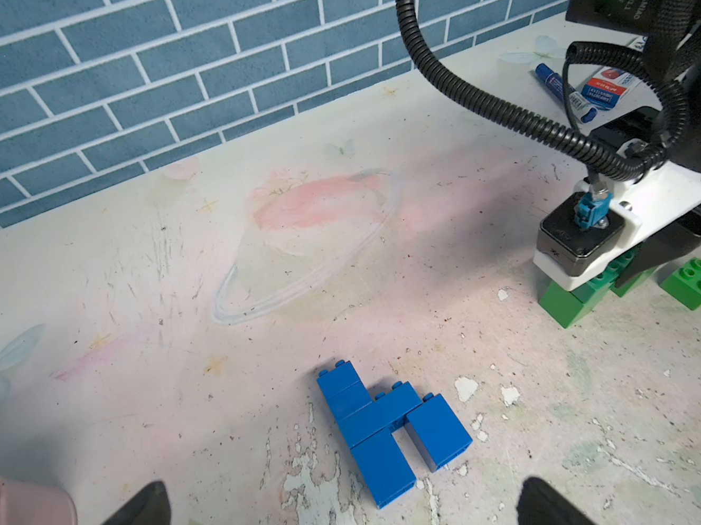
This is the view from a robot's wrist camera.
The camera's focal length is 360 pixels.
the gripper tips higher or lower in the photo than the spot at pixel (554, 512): higher
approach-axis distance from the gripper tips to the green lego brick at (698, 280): 0.214 meters
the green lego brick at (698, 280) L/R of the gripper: right
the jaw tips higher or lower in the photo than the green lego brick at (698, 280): lower
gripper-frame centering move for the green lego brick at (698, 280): right 0.308 meters and down 0.050 meters
